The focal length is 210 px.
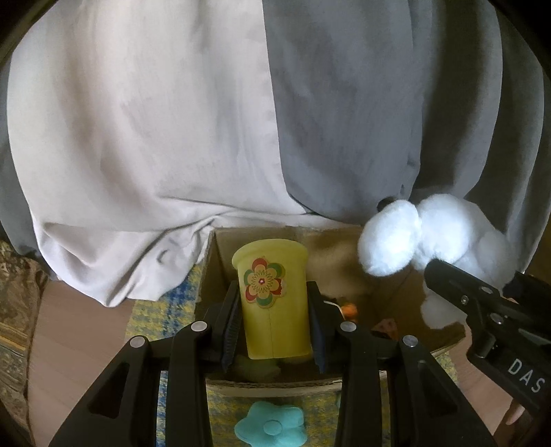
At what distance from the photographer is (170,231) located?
1.087 feet

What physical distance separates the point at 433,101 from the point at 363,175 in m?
0.23

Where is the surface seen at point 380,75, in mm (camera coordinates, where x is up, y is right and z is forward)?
(173, 117, 162)

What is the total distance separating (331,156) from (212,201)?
18.2 cm

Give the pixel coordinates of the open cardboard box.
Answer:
(275, 383)

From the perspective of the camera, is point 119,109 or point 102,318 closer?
point 119,109

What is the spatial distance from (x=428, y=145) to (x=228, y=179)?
0.33 metres

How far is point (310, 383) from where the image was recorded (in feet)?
0.35

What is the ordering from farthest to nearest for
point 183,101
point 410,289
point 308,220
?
point 308,220
point 410,289
point 183,101

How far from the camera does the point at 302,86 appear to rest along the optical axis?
0.22 metres

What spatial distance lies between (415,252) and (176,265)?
0.33 metres

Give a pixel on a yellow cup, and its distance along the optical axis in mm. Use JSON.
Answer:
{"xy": [272, 298], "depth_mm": 91}

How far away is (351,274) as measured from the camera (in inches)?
10.48

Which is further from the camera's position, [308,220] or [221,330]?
[308,220]

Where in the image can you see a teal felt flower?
(270, 428)

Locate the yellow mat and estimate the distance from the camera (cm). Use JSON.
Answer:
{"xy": [155, 320], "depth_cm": 27.7}

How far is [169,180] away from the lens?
25.0 centimetres

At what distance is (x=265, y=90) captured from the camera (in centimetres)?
24.4

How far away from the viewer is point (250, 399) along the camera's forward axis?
0.667ft

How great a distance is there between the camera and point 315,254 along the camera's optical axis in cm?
23.6

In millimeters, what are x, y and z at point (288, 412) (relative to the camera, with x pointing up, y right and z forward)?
(-202, 17, 175)
